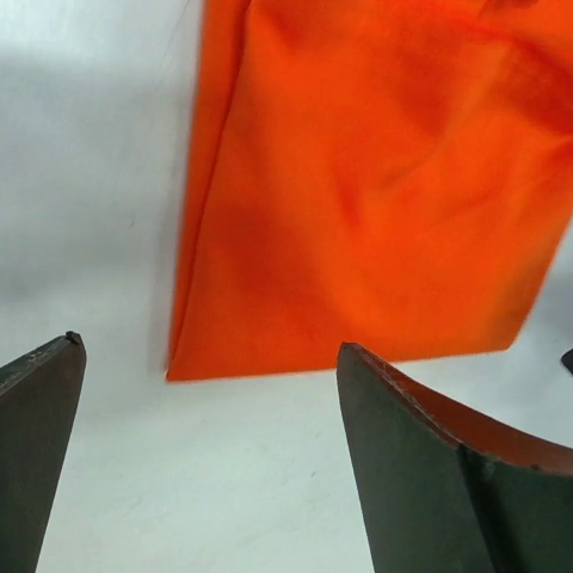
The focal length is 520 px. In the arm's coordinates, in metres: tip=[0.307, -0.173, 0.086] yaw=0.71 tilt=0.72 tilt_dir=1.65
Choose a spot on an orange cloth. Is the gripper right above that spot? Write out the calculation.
Orange cloth: at (401, 122)
Spot straight below the gripper: (132, 283)
Error right in the picture ≈ 0.121 m
Error up in the picture ≈ 0.062 m
Picture right, in the arm's axes = (cos(yaw), sin(yaw)) = (cos(0.71), sin(0.71)) = (0.758, 0.652)
Picture up, in the arm's axes = (-sin(yaw), cos(yaw)) = (-0.652, 0.758)
Move = error right × picture right + error up × picture up = 0.121 × (0.758, 0.652) + 0.062 × (-0.652, 0.758) = (0.051, 0.126) m
Target = tip + move = (0.307, -0.173) + (0.051, 0.126) = (0.358, -0.047) m
Distance to move = √(0.051² + 0.126²) = 0.136 m
Lined up (within 0.02 m)? 0.136 ≥ 0.02, so no
